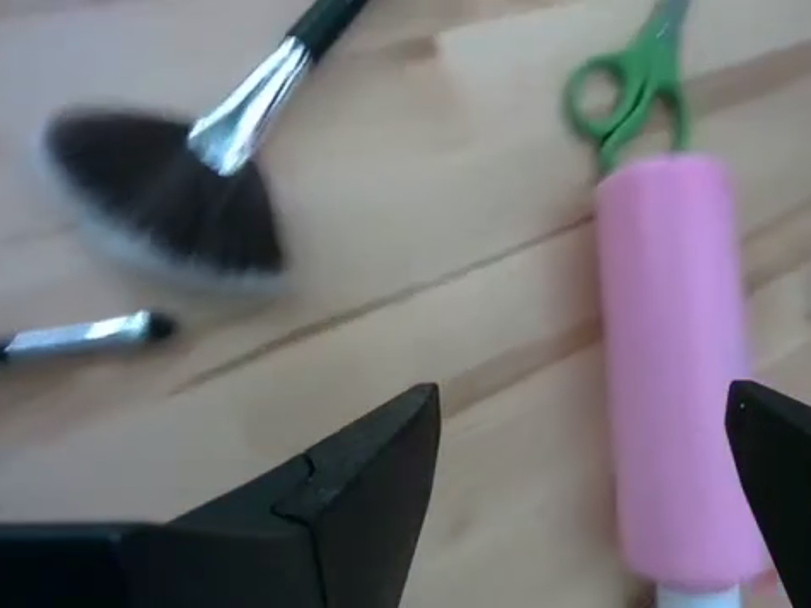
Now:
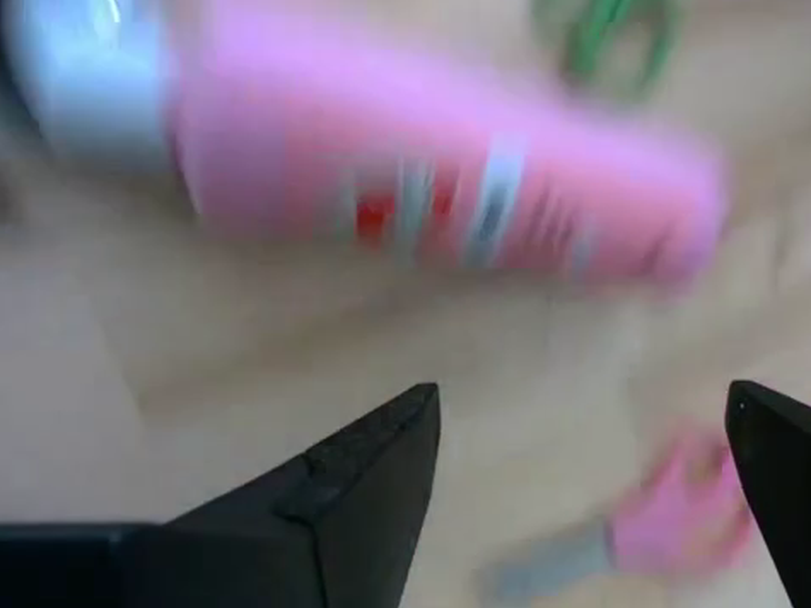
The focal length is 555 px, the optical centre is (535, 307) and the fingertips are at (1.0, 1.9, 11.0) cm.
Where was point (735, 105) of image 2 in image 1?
[752, 171]
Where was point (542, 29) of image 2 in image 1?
[574, 130]
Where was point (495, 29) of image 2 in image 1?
[531, 132]
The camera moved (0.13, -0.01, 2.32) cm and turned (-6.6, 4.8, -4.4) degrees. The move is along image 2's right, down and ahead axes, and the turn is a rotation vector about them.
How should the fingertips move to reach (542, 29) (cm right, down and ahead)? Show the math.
Match in image 1: (574, 130)
Lens distortion: small
With the camera's turn undone = (574, 130) rotated by (6.6, -4.8, 4.4) degrees = (545, 59)
Parallax in y = 59 - 29 = 30 px
Pixels from centre = 59 - 307 = -248 px
Depth = (focal length * move down - pixels from centre * move ahead) / parallax = (555 * (-0.01) - (-248) * 2.32) / 30 = (-5.55 - (-575.36)) / 30 = 569.81 / 30 = 19.0 cm
Right of the camera = (x - centre x) * depth / focal length = (542 - 535) * 19.0 / 555 = 0.2 cm
Down from the camera = (y - centre y) * depth / focal length = (29 - 307) * 19.0 / 555 = -9.5 cm
From the fingertips = (right, down, depth) - fingertips = (0.2, -9.5, 19.0) - (1.0, 1.9, 11.0) = (-0.8, -11.4, 8.0) cm
Between the fingers? no
